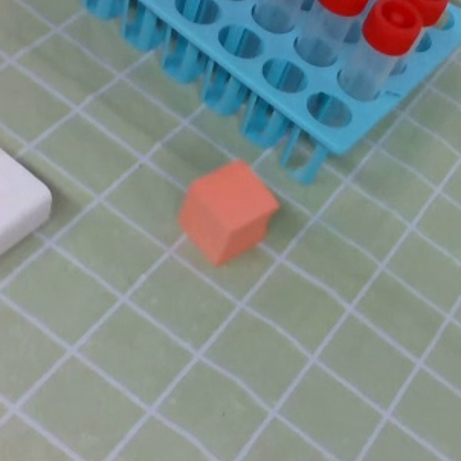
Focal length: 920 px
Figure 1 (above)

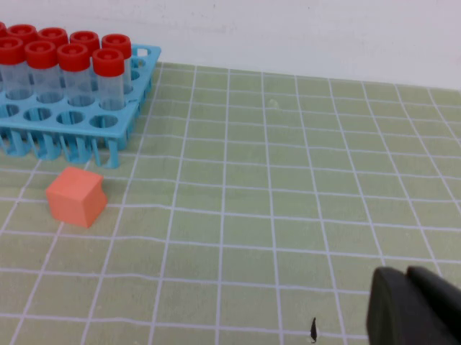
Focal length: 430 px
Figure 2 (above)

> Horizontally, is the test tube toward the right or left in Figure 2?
Left
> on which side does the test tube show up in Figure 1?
Right
